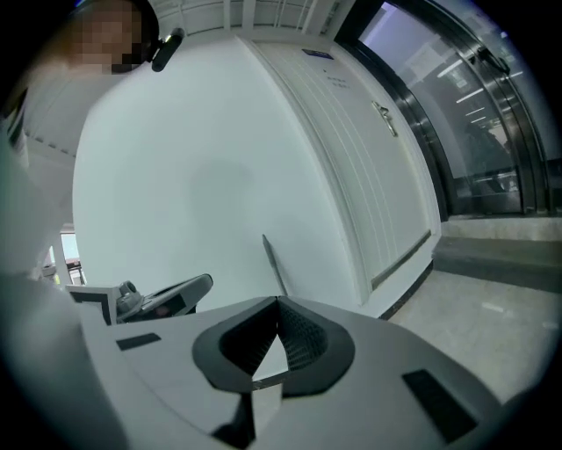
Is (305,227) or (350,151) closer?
(305,227)

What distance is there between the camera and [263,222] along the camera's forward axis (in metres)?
0.478

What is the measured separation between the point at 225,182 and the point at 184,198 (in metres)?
0.157

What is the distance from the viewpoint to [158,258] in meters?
0.376

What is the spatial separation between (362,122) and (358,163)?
365 millimetres

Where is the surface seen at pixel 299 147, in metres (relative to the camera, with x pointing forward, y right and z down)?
(0.515, 0.085, -0.343)

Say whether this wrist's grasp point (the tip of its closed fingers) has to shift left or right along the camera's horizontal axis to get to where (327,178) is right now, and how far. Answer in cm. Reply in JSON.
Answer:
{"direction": "right", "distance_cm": 20.5}

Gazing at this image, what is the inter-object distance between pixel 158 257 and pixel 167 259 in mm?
38

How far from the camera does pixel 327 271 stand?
0.538m

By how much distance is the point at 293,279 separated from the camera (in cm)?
50.4

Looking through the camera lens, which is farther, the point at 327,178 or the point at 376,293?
the point at 376,293

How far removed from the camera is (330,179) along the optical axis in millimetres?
522

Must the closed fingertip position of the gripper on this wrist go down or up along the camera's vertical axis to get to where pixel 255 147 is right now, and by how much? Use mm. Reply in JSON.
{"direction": "up", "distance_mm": 370}

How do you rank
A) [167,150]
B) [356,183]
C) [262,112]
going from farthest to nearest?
[356,183], [262,112], [167,150]

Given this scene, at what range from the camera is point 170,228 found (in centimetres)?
39.3

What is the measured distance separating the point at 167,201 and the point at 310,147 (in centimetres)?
60.1

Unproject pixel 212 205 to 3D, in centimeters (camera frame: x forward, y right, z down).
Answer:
(43.3, -23.2, -7.7)

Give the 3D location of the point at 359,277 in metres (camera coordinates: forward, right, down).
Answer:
(0.573, 0.396, 0.247)

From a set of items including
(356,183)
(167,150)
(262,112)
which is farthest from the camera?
(356,183)

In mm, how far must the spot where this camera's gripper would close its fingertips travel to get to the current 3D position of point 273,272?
400

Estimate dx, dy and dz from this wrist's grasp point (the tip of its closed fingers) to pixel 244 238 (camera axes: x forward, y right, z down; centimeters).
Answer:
(35.4, -11.6, -1.2)

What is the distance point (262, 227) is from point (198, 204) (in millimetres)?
241

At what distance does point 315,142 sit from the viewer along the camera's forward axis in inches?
20.27

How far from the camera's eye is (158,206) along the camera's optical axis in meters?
0.381

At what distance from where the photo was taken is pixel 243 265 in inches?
18.02

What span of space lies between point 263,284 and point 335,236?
356 millimetres
